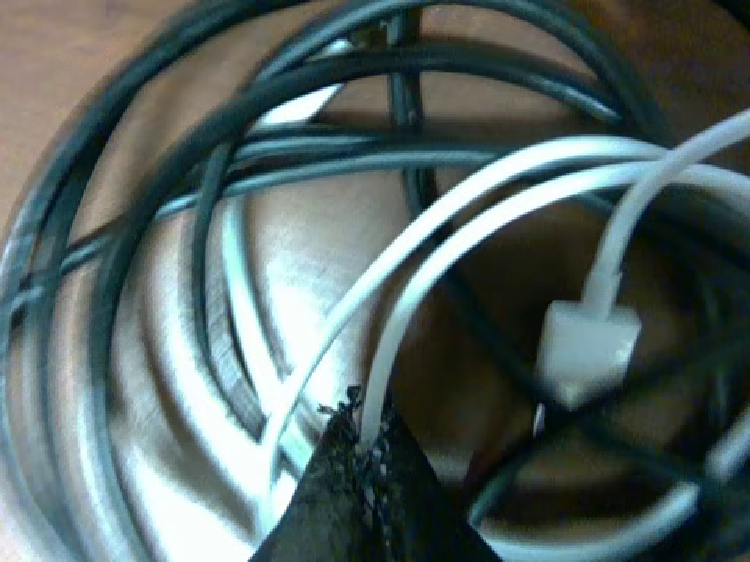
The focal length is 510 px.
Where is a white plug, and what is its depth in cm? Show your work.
Location: (586, 337)
Edges: (578, 405), (594, 312)
Span in pixels = √((594 - 578)² + (405 - 312)²) = 94 px
Real span ≈ 1.7 cm
Distance = focal length × real span / span in pixels = 510 × 1.7 / 94 = 9.2 cm
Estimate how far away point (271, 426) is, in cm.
9.9
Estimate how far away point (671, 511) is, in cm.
9.2
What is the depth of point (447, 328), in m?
0.095
